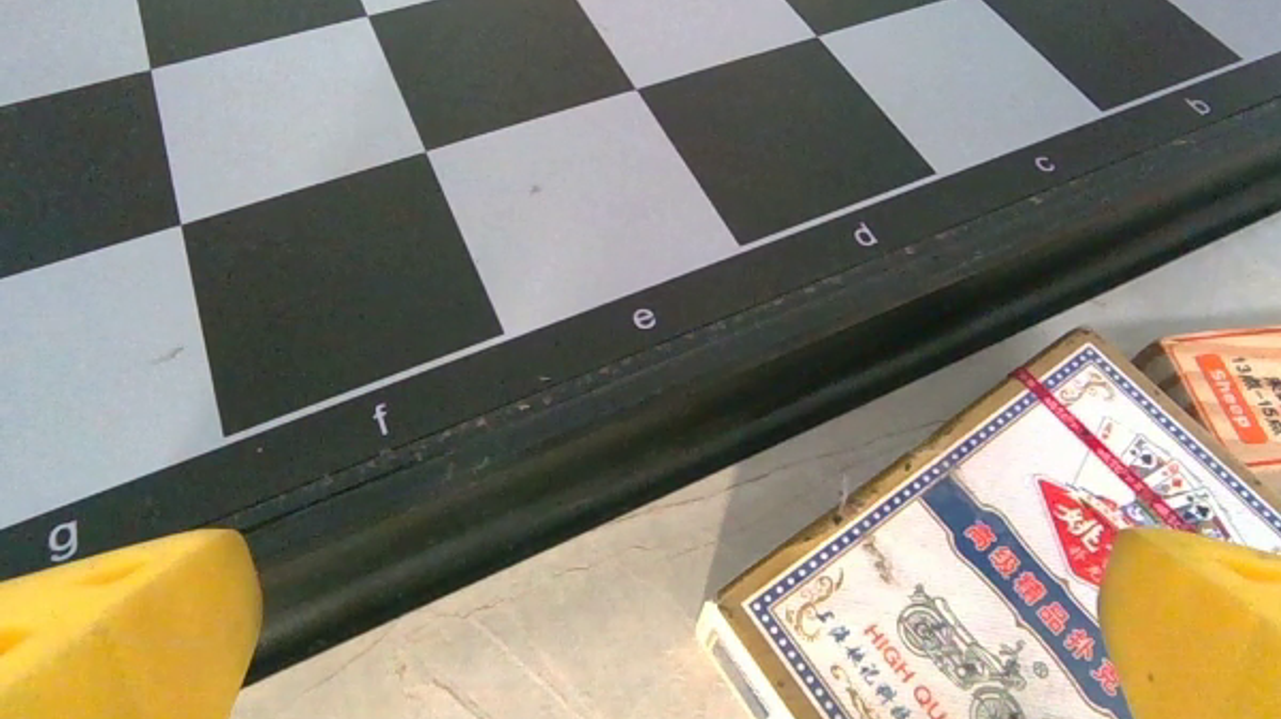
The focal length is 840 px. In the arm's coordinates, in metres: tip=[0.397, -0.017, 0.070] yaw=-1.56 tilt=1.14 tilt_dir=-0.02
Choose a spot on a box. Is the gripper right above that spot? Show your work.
Box: at (919, 634)
Where the gripper would land: (655, 687)
Gap right in the image ≈ 0.038 m
Gap up in the image ≈ 0.004 m
Image right, in the arm's axes = (cos(yaw), sin(yaw)) = (cos(-1.56), sin(-1.56)) = (0.011, -1.000)
Image up, in the arm's axes = (-sin(yaw), cos(yaw)) = (1.000, 0.011)
Move = gap right × image right + gap up × image up = 0.038 × (0.011, -1.000) + 0.004 × (1.000, 0.011) = (0.004, -0.038) m
New position = tip + move = (0.397, -0.017) + (0.004, -0.038) = (0.401, -0.055) m
Distance to move = √(0.004² + (-0.038)²) = 0.038 m
Lined up (within 0.02 m)? 0.038 ≥ 0.02, so no
